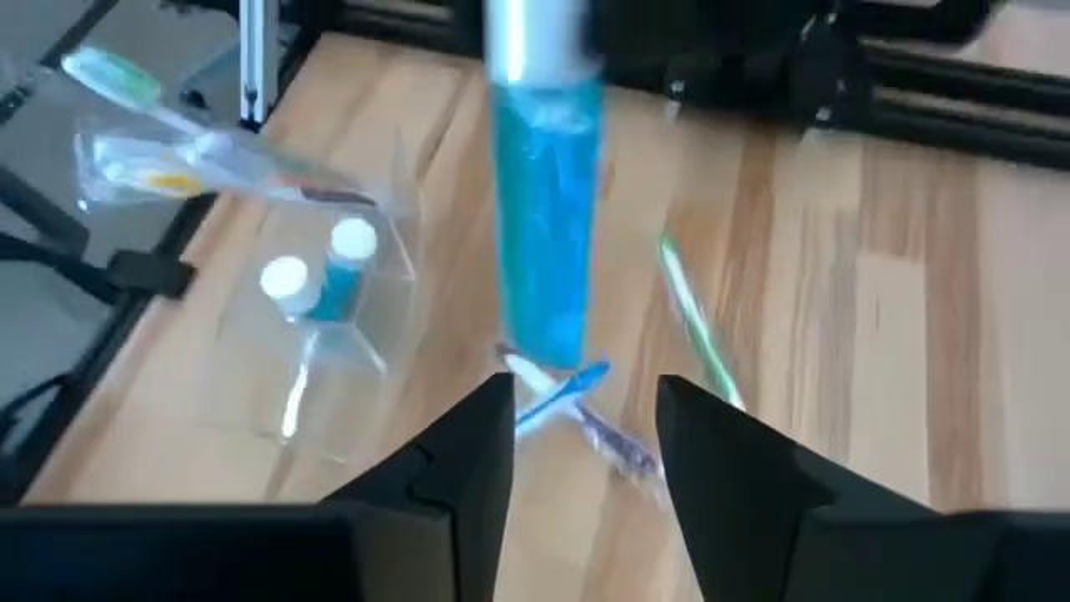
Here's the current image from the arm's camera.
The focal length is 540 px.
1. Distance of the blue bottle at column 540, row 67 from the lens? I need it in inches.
3.9 in
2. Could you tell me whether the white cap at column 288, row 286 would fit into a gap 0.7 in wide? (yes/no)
No
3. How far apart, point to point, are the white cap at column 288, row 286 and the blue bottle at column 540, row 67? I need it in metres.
0.204 m
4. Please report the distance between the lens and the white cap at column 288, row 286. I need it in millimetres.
260 mm
